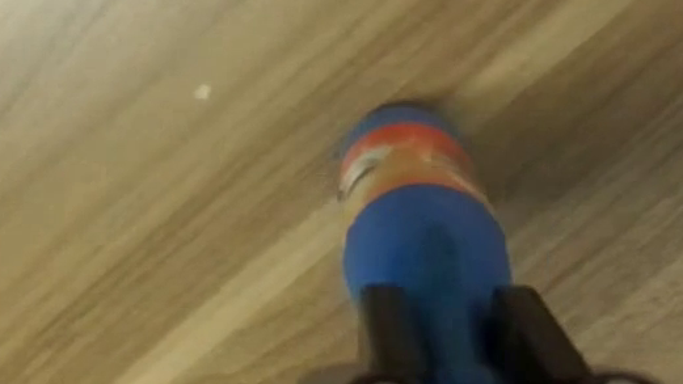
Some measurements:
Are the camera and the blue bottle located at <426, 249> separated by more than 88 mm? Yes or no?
Yes
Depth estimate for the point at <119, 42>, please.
24.0 cm
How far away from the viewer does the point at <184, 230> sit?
26.1 cm
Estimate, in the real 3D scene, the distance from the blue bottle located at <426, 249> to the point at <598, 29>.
8.5 cm
